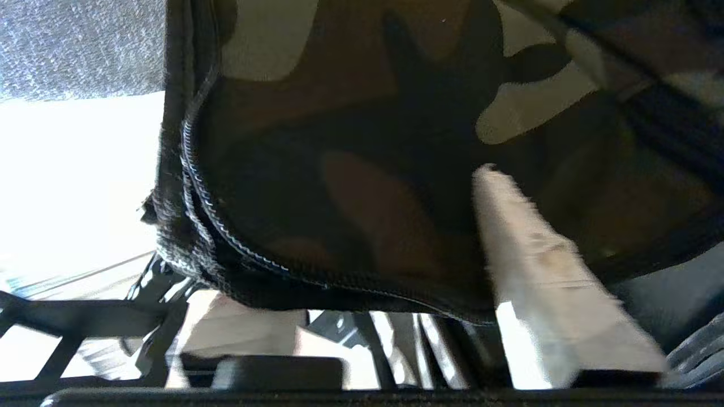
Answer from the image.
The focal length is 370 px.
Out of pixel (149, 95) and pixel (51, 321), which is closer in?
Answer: That's pixel (51, 321).
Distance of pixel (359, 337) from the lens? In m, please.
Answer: That's 0.443 m.
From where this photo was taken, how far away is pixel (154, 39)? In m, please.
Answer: Its depth is about 0.511 m.
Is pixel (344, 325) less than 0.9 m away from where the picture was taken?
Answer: Yes
